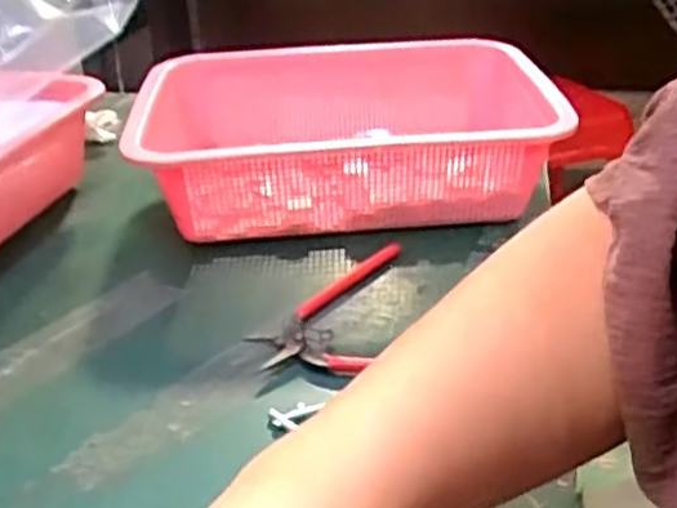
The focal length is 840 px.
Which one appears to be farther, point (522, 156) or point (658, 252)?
point (522, 156)

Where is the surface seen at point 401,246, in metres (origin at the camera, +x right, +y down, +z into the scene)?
(0.043, -0.005, 0.564)

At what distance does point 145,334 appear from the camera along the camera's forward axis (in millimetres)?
496

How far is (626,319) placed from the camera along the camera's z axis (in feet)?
0.925

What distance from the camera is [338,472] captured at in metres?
0.253

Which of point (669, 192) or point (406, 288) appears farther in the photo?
point (406, 288)

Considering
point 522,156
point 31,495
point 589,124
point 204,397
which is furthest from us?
point 589,124

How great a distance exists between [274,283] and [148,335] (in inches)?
3.74

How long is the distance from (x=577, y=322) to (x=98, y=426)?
9.97 inches

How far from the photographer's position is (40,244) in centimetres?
60.5

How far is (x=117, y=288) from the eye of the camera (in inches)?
21.19

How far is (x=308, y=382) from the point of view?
1.468ft

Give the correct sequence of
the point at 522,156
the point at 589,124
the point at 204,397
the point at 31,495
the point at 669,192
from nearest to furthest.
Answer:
the point at 669,192, the point at 31,495, the point at 204,397, the point at 522,156, the point at 589,124

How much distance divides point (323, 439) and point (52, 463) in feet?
0.651

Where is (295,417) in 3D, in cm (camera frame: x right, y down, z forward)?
(-2.1, 8.2, 42.2)

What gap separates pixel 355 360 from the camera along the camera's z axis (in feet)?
1.479

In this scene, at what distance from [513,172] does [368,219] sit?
104 mm

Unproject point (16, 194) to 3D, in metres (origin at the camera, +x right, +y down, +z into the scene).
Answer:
(-0.212, -0.040, 0.558)

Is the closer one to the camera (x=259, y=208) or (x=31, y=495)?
(x=31, y=495)

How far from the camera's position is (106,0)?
628 millimetres

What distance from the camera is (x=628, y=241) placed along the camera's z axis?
28.0 centimetres

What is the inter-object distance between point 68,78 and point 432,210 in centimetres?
31.1

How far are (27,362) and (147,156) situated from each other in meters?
0.141
